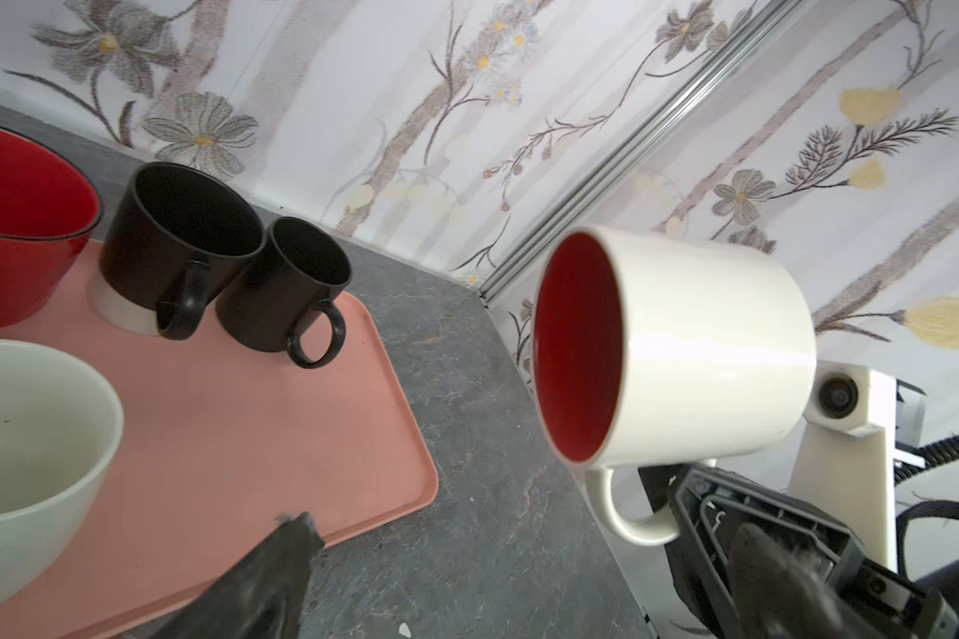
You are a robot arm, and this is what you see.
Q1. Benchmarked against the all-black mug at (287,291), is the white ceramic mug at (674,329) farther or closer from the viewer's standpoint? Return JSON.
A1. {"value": "closer"}

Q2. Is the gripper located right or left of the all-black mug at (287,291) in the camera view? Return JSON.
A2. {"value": "right"}

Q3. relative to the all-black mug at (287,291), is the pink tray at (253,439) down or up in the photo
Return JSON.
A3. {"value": "down"}

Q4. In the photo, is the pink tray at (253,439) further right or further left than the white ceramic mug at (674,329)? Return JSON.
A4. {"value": "left"}

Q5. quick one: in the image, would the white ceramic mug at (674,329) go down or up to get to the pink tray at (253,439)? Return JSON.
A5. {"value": "down"}

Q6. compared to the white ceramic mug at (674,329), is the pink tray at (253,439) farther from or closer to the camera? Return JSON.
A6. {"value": "farther"}

